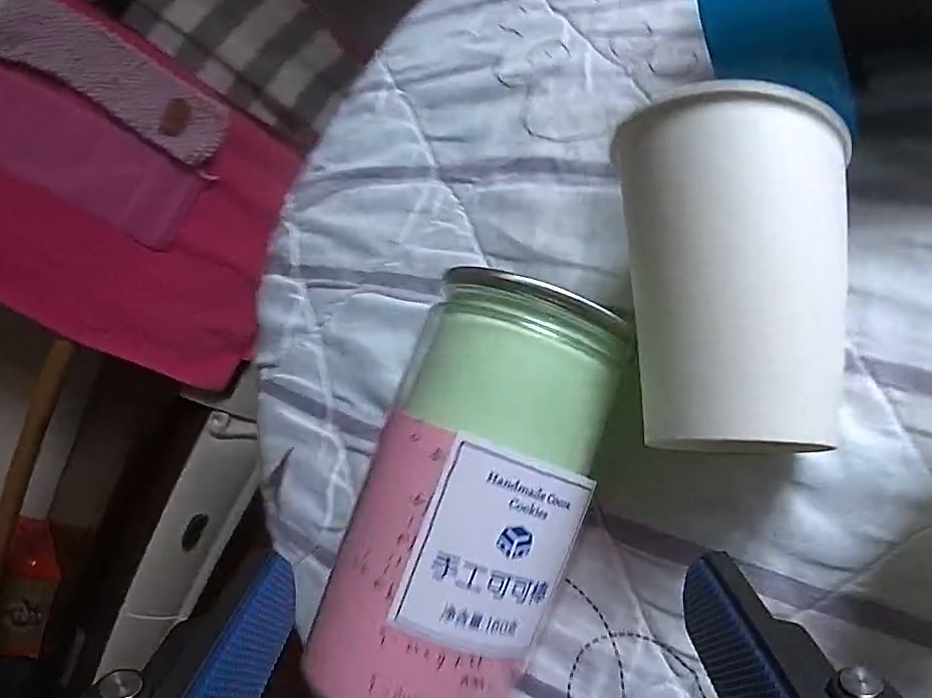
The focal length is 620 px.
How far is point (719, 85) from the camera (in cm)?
12.8
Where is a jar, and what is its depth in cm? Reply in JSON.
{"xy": [478, 490], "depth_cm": 15.3}
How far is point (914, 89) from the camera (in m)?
0.130
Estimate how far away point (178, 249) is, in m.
0.900
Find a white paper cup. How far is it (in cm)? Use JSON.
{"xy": [734, 201], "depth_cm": 13.1}
